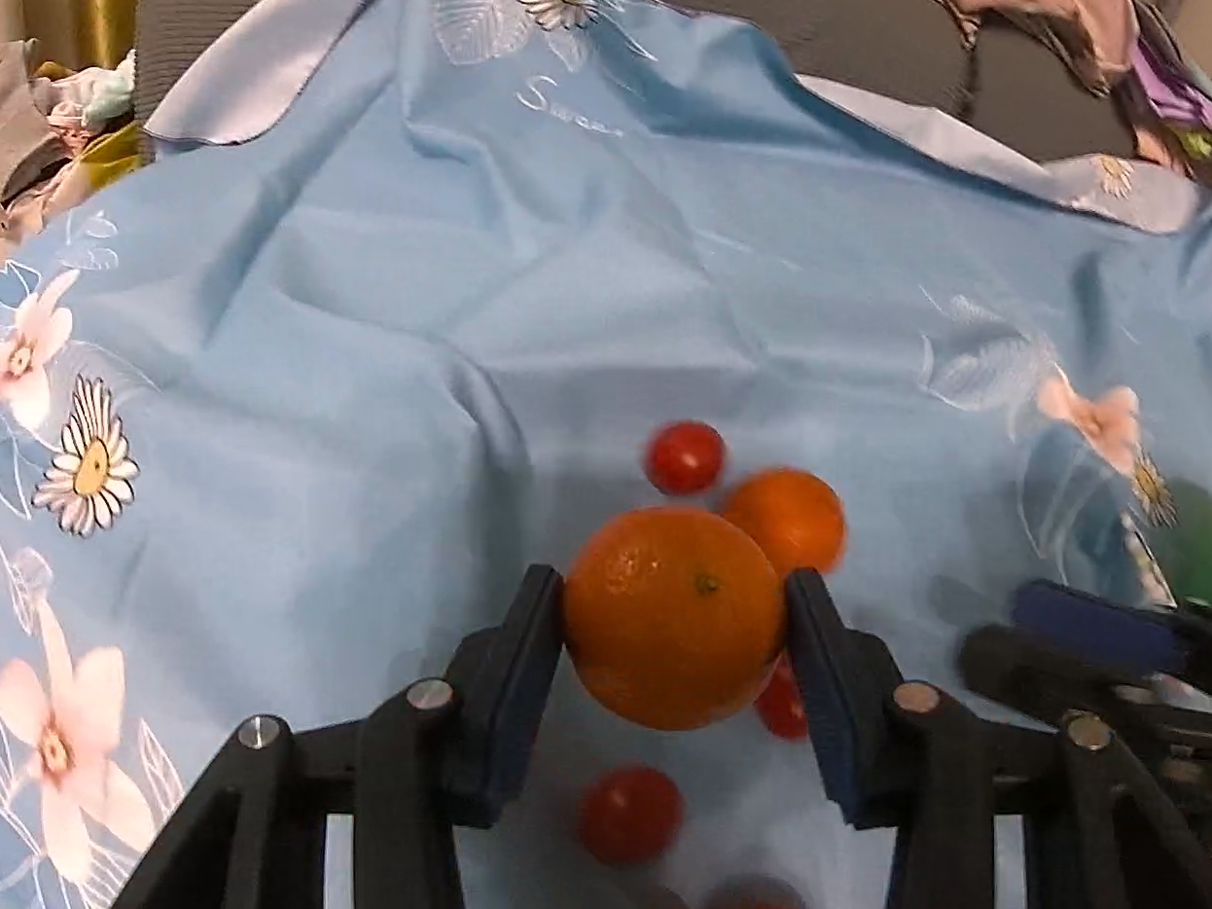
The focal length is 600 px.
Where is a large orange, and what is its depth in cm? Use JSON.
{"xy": [676, 610], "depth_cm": 9.8}
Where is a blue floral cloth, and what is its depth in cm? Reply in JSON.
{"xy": [270, 425], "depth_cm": 17.0}
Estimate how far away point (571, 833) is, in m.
0.131
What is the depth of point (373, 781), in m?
0.056
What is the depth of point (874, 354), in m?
0.247
